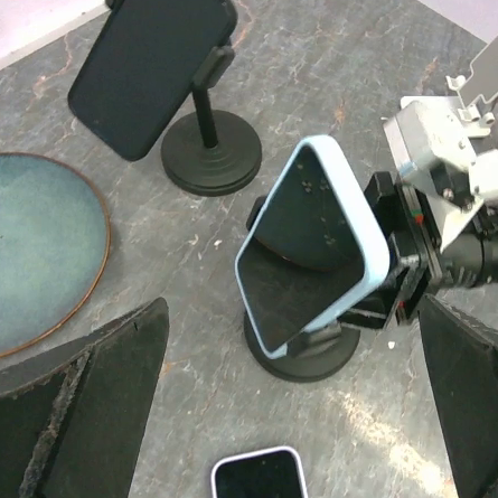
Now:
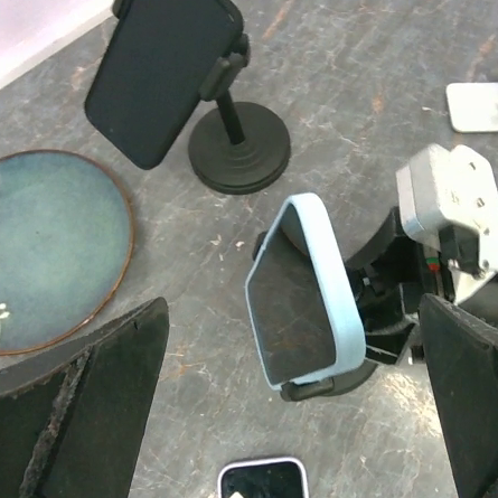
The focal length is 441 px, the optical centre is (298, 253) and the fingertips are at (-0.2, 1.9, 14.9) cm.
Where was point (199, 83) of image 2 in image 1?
[192, 72]
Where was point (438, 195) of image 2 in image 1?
[428, 137]
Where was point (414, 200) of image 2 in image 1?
[406, 147]
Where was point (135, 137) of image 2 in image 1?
[122, 128]
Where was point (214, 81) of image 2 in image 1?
[208, 68]
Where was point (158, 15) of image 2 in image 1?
[153, 6]
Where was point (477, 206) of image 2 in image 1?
[459, 148]
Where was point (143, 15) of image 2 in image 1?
[138, 6]
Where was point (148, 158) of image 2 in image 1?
[134, 149]
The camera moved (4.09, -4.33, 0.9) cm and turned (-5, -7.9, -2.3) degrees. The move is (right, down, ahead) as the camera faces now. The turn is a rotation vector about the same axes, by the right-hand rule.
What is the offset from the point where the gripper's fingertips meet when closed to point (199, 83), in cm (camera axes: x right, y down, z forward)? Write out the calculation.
Match in image 1: (192, 72)
Lens distortion: small
Without the rotation = (192, 72) rotated by (5, 7.9, 2.3) degrees = (260, 27)
Parallax in x = 260 − 199 = 61 px
Pixels from centre = 260 − 298 = -38 px
Depth = (focal length × move right − pixels from centre × move ahead) / parallax = (441 × 4.09 − (-38) × 0.9) / 61 = (1803.69 − (-34.2)) / 61 = 1837.89 / 61 = 30.1 cm
Right of the camera ≈ -6.8 cm
Down from the camera ≈ -11.7 cm
Offset = (right, down, depth) − fingertips = (-6.8, -11.7, 30.1) − (-0.2, 1.9, 14.9) = (-6.6, -13.6, 15.2) cm
Is that point where the fingertips would close? no
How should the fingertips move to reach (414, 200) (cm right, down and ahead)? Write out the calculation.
Match in image 1: (406, 147)
Lens distortion: small
Without the rotation = (406, 147) rotated by (5, 7.9, 2.3) degrees = (482, 105)
Parallax in y = 105 − 200 = -95 px
Pixels from centre = 105 − 253 = -148 px
Depth = (focal length × move down − pixels from centre × move ahead) / parallax = (441 × (-4.33) − (-148) × 0.9) / (-95) = (-1909.53 − (-133.2)) / (-95) = -1776.33 / (-95) = 18.7 cm
Right of the camera = (x − centre x) × depth / focal length = (414 − 298) × 18.7 / 441 = 4.9 cm
Down from the camera = (y − centre y) × depth / focal length = (200 − 253) × 18.7 / 441 = -2.2 cm
Offset = (right, down, depth) − fingertips = (4.9, -2.2, 18.7) − (-0.2, 1.9, 14.9) = (5.1, -4.1, 3.8) cm
Is that point where the fingertips would close? no
